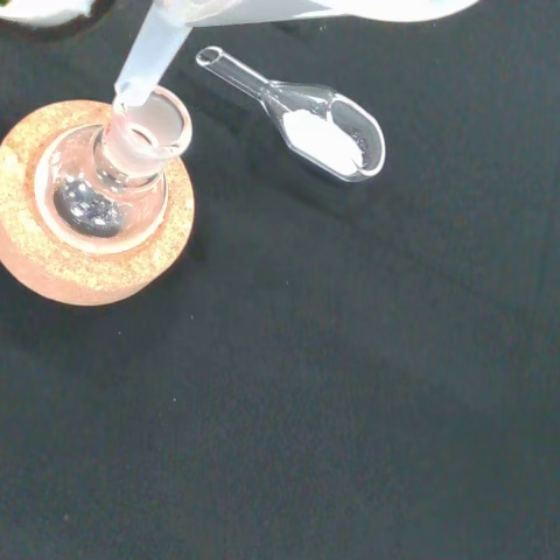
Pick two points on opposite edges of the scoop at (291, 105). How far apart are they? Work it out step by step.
Physical size ≈ 10.7 cm
Opposite edges: (203, 49), (383, 164)
Apparent size = sqrt((383 - 203)^2 + (164 - 49)^2) = 214 px
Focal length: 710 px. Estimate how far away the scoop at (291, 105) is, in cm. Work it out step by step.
Depth = focal length * physical size / apparent size = 710 * 10.7 / 214 = 35.5 cm
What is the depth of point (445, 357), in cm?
37.6
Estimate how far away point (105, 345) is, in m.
0.30
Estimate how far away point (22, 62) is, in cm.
31.0
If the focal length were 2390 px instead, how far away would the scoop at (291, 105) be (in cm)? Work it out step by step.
Depth = focal length * physical size / apparent size = 2390 * 10.7 / 214 = 119.5 cm
